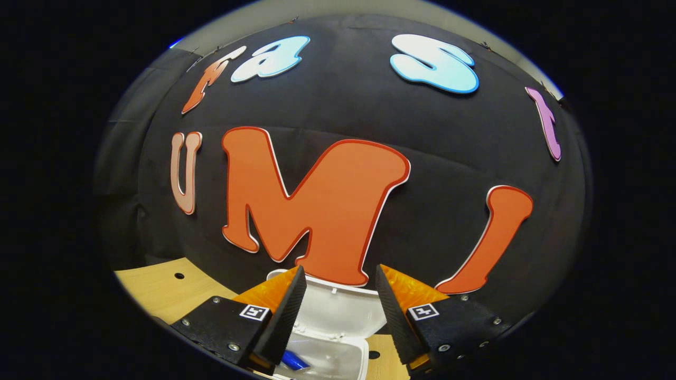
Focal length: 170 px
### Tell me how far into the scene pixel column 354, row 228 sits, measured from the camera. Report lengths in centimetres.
About 25.2 centimetres

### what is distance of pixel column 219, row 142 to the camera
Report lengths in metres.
About 0.285 metres

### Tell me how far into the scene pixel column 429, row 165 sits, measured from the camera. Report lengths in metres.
About 0.217 metres

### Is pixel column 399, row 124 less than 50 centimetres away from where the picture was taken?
Yes

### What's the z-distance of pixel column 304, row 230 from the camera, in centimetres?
About 27.0 centimetres

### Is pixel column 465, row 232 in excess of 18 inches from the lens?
No

